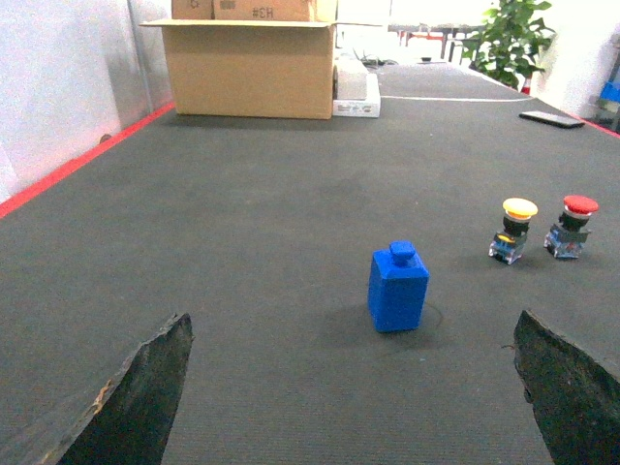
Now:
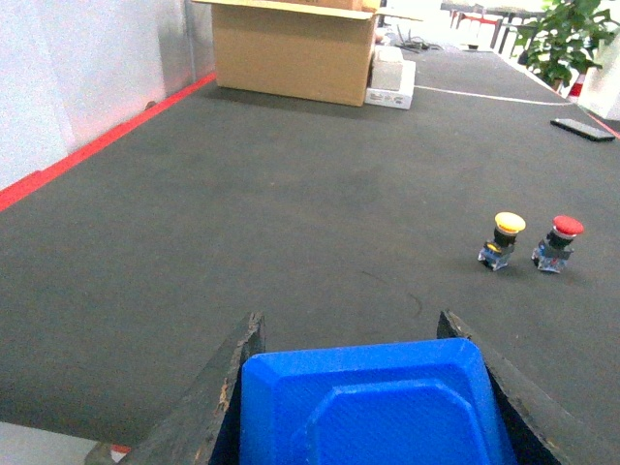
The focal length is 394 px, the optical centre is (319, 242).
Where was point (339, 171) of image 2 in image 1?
[319, 182]
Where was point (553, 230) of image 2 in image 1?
[565, 211]
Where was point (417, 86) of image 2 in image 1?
[382, 96]
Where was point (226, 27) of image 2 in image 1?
[179, 50]
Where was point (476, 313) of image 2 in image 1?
[503, 313]
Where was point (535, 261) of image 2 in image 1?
[549, 248]
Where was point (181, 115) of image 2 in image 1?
[139, 145]
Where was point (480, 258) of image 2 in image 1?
[492, 252]
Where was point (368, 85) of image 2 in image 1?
[334, 97]
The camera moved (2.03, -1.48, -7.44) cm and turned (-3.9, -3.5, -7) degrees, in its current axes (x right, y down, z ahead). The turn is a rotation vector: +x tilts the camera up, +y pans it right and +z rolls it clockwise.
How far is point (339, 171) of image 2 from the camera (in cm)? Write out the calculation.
Match in image 1: (319, 182)
Lens distortion: small
Corrected for the turn = (319, 182) rotated by (3.9, 3.5, 7) degrees = (352, 156)
Disparity in y = 156 - 171 = -15 px
Pixels from centre = 156 - 242 = -86 px
Depth = (focal length * move down - pixels from centre * move ahead) / disparity = (394 * (-1.48) - (-86) * (-7.44)) / (-15) = (-583.12 - 639.84) / (-15) = -1222.96 / (-15) = 81.5 cm
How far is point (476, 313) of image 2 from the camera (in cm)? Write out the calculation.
Match in image 1: (503, 313)
Lens distortion: small
Corrected for the turn = (503, 313) rotated by (3.9, 3.5, 7) degrees = (522, 311)
Disparity in x = 522 - 476 = 46 px
Pixels from centre = 522 - 319 = 203 px
Depth = (focal length * move right - pixels from centre * move ahead) / disparity = (394 * 2.03 - 203 * (-7.44)) / 46 = (799.82 - (-1510.32)) / 46 = 2310.14 / 46 = 50.2 cm
